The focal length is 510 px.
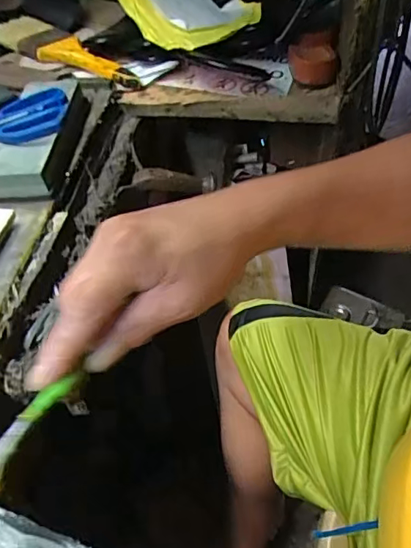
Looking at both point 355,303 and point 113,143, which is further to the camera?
point 355,303

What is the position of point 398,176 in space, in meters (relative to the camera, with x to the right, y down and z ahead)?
(0.136, -0.069, 0.351)

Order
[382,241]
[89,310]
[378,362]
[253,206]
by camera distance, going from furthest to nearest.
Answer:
[378,362], [382,241], [253,206], [89,310]

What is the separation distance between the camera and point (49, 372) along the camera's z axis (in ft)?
0.93

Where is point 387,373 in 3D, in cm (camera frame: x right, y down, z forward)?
(19.1, 10.4, 51.7)

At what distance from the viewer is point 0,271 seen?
0.46 m

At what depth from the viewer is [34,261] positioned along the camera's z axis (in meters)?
0.47

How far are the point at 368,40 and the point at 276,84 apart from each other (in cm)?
13.3

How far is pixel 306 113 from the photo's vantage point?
2.074 ft

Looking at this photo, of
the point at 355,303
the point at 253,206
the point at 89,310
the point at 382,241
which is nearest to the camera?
the point at 89,310

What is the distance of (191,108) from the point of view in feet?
2.14

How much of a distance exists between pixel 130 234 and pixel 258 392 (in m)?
0.38

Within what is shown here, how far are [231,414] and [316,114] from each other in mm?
409

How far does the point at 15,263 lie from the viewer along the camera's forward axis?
45.8cm

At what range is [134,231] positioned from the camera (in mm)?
286

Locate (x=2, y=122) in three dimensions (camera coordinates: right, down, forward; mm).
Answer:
(-202, -152, 542)

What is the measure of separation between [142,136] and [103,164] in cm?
18.5

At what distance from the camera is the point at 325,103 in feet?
2.04

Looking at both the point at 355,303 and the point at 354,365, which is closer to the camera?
the point at 354,365

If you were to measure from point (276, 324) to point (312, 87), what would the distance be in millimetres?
314

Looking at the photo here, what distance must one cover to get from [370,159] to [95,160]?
33.6cm

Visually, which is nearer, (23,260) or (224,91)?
(23,260)

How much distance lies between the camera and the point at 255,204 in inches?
12.21
